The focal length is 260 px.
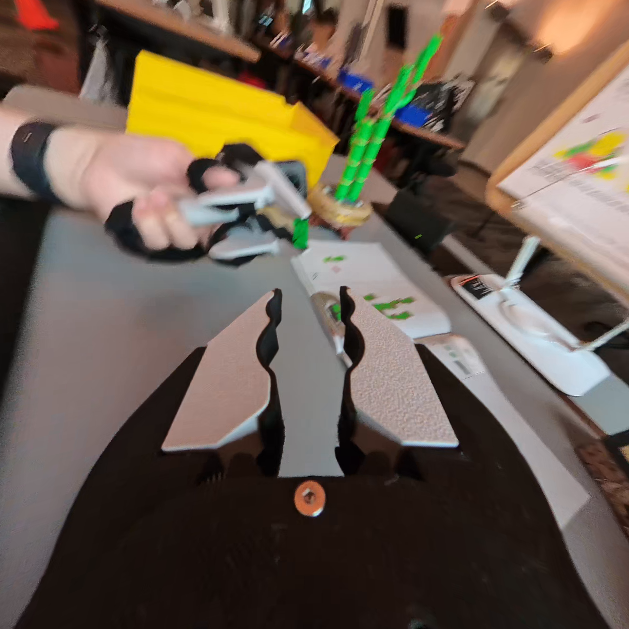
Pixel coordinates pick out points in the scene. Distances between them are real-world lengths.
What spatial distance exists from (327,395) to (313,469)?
2.34 inches

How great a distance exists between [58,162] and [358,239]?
36.6 centimetres

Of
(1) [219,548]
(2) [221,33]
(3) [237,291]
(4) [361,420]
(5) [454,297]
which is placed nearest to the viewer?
(1) [219,548]

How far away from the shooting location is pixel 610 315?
2.62 meters

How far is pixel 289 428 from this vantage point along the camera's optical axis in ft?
0.66

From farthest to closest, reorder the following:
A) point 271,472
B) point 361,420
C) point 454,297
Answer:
point 454,297
point 271,472
point 361,420

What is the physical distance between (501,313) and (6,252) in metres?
0.58

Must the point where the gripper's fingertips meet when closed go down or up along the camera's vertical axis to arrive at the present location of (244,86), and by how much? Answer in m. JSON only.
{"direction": "up", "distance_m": 0.420}

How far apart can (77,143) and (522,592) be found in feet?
1.04

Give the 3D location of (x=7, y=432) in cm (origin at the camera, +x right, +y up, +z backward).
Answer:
(-17.3, -6.7, -14.9)

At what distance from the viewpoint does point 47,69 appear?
1.94 m

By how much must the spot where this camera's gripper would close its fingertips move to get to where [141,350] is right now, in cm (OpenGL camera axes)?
(-13.3, -4.1, -5.1)

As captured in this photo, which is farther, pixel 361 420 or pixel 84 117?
pixel 84 117

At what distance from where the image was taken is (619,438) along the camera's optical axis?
0.25m

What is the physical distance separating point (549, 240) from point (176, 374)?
421mm

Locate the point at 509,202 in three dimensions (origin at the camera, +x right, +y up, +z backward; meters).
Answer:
(0.264, 0.152, -0.357)

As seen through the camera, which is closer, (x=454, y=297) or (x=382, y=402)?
(x=382, y=402)

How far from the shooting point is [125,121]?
18.57 inches

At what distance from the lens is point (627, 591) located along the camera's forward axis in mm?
194

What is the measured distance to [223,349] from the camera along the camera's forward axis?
3.64 inches

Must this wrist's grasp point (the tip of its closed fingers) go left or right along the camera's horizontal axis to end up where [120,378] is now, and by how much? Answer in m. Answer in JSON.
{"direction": "left", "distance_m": 0.136}

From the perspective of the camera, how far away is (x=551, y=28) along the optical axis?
487.3 centimetres

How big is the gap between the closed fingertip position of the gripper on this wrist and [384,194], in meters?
0.61

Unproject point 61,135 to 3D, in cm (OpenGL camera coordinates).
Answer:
(-19.0, 13.4, -19.9)

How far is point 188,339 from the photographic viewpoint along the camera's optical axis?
0.22m

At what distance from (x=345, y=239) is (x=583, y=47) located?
7972mm

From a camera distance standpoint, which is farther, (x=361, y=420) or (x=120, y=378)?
(x=120, y=378)
